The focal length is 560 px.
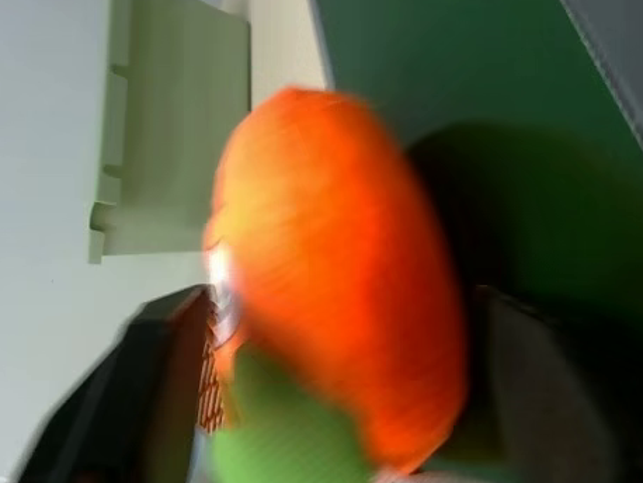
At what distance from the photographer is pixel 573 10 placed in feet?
0.30

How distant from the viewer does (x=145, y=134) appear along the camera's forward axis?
48.4cm

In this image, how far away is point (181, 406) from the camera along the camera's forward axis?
0.09 meters

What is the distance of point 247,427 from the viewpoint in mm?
96

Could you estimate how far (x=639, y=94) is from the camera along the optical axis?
7.7 cm

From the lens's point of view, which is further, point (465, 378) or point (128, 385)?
point (465, 378)

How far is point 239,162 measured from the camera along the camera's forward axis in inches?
4.06

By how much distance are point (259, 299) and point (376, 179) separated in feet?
0.09

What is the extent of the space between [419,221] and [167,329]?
4.5cm

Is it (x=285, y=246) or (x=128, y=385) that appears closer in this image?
(x=128, y=385)

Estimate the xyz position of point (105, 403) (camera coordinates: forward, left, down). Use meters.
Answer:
(0.069, 0.028, 0.021)

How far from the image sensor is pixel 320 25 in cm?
21.2

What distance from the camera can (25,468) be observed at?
6.5cm

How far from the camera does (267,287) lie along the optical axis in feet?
0.31

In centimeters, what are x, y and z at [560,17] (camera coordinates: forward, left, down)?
(9.6, -4.0, -3.7)

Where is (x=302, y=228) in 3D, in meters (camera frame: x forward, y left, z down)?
(0.091, 0.003, -0.002)

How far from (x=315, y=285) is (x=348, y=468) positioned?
0.03m

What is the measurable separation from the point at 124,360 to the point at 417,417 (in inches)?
1.96

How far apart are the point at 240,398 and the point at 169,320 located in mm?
19

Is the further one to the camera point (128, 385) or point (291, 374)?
point (291, 374)

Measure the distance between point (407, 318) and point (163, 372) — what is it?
3.9 centimetres
